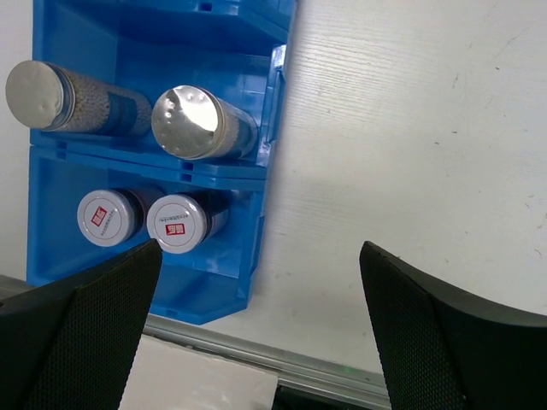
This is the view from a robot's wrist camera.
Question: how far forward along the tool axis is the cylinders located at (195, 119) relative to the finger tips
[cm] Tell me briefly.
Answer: Something like 14.0cm.

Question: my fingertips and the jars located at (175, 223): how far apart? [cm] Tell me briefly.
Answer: My estimate: 21.1cm.

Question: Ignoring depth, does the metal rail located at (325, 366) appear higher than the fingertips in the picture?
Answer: No.

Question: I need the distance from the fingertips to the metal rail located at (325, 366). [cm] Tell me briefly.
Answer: Around 36.1cm, I'd say.

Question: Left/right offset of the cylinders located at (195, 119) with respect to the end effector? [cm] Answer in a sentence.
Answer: It comes to 5.6cm to the left.

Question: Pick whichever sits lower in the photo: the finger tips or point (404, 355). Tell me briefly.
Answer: In the photo, point (404, 355) appears lower than the finger tips.

